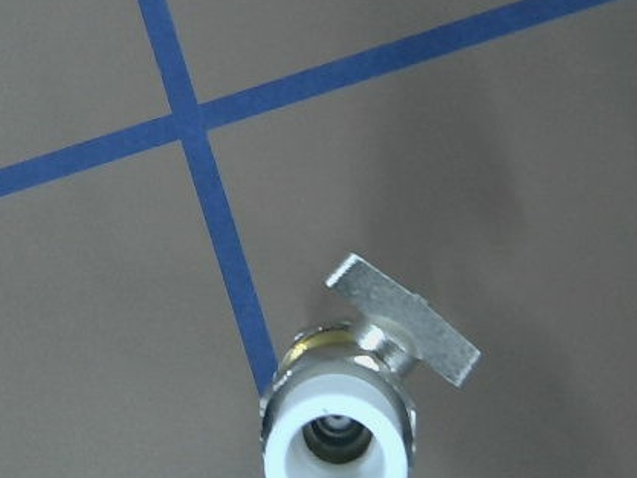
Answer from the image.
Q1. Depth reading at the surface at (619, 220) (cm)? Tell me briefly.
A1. Roughly 25.5 centimeters from the viewpoint.

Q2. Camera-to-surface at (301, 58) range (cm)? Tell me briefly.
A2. Depth: 25.5 centimeters.

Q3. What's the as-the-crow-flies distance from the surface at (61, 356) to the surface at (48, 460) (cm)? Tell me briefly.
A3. ~4.0 centimeters

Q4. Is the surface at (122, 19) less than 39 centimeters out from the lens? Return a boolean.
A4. True

